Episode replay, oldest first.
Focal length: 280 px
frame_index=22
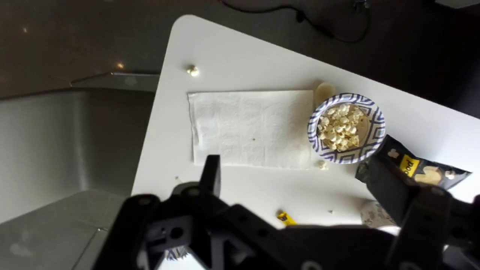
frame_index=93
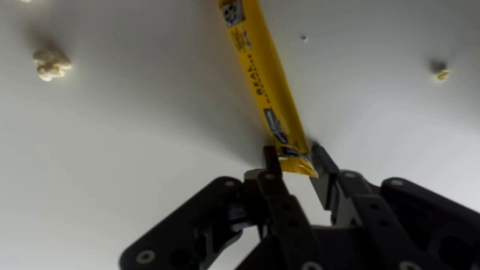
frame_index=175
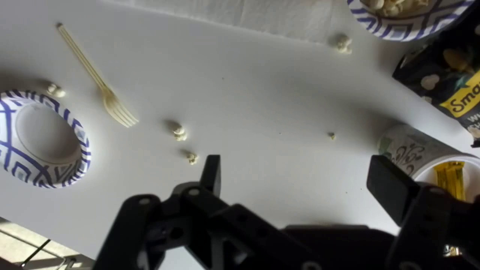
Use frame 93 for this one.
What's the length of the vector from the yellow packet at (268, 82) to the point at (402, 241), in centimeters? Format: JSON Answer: {"estimate_cm": 8.8}
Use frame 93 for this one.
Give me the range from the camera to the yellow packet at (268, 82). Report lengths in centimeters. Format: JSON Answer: {"estimate_cm": 13.7}
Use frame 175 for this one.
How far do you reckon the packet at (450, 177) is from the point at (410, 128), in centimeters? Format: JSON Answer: {"estimate_cm": 9.5}
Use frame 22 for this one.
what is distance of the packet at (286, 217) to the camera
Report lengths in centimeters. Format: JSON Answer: {"estimate_cm": 67.4}
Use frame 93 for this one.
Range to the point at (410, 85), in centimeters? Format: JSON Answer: {"estimate_cm": 15.1}
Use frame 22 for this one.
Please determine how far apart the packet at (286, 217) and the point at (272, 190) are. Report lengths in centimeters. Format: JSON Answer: {"estimate_cm": 7.8}
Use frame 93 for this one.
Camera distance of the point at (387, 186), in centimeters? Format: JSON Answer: {"estimate_cm": 12.1}
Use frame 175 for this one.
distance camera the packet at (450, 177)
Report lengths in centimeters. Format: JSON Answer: {"estimate_cm": 29.5}
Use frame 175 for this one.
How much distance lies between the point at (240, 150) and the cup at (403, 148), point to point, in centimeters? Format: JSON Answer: {"estimate_cm": 21.4}
